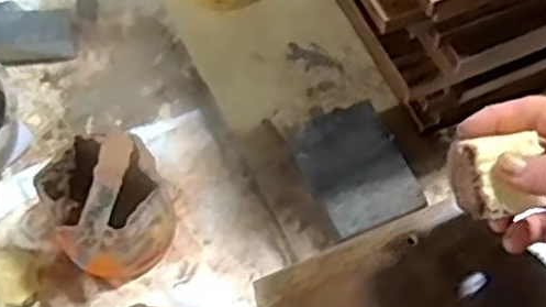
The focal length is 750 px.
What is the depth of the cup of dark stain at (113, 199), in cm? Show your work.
Endpoints: (74, 137), (143, 275)
True span ≈ 10.6 cm
Span in the image = √((143 - 74)² + (275 - 137)²) = 154 px
Depth = focal length · true span / span in the image = 750 · 10.6 / 154 = 51.6 cm
